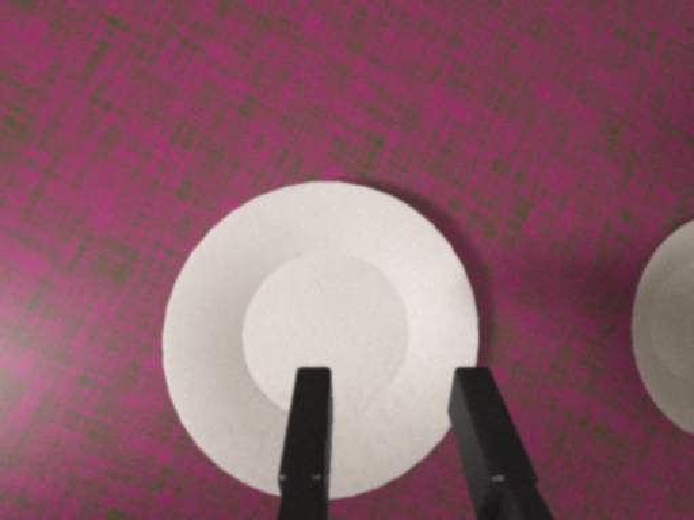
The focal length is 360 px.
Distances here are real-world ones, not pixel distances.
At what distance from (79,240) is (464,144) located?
220 mm

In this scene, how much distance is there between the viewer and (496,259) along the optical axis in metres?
0.222

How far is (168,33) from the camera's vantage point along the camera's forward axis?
7.59 inches

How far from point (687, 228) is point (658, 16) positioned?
14.7 centimetres

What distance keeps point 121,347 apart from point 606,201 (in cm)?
30.2

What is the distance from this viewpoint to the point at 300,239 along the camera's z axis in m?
0.194

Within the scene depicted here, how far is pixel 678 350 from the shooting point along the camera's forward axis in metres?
0.237

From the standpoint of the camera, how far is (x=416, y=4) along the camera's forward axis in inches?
8.51

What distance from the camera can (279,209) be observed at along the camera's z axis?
18.6 cm

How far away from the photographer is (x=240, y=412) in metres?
0.185

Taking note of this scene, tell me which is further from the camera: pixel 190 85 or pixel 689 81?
pixel 689 81

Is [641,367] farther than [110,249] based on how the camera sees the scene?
Yes

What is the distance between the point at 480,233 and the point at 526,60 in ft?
0.377

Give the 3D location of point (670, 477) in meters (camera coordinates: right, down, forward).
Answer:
(0.215, 0.145, 0.239)

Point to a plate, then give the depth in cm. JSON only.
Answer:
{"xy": [319, 308], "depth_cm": 19.9}

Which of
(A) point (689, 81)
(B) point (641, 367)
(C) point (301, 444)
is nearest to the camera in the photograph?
(C) point (301, 444)

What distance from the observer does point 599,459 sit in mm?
231

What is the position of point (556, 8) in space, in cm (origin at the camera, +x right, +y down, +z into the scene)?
(13.5, -16.2, 23.2)
